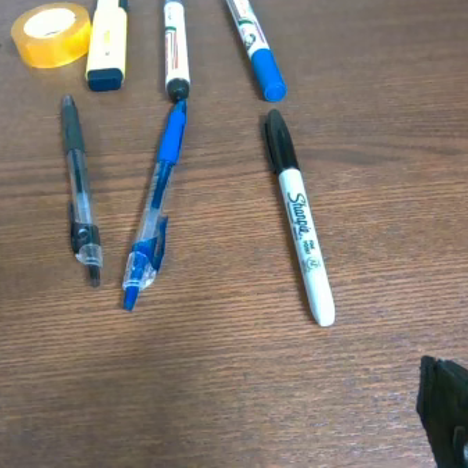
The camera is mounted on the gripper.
Prompt: How far is the marker at (279, 142) from the end of the gripper fingers? Use a full sentence.
Response: Right now, the marker at (279, 142) is 7.3 in from the gripper tips.

Prompt: How far forward must the end effector still travel before its fingertips come level with the yellow highlighter? Use a full sentence.
Response: Along where the gripper points, the separation between its tips and the yellow highlighter is 9.8 in.

Prompt: Where do I need to move, side to side and up and down, to be pointing at the yellow highlighter? Use a full sentence.
Response: For a straight-on approach to the yellow highlighter, shift the end effector 2.7 in left and 1.6 in up.

